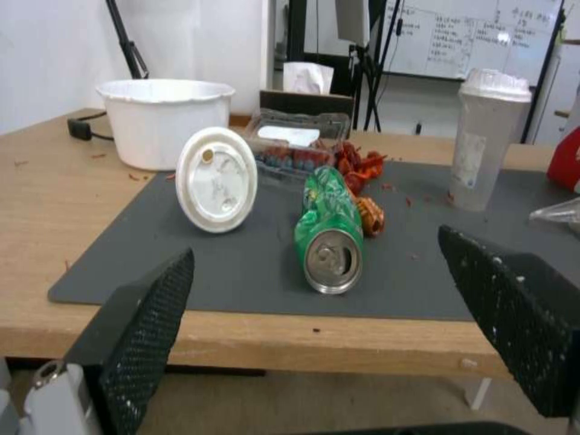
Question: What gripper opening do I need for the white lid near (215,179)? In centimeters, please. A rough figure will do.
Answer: Best guess: 9cm.

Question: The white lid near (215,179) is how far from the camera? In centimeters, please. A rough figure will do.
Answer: Around 33cm.

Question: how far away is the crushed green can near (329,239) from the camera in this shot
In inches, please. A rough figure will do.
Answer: Somewhere near 10in.

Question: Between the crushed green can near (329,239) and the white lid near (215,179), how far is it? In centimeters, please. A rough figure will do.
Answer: Around 14cm.

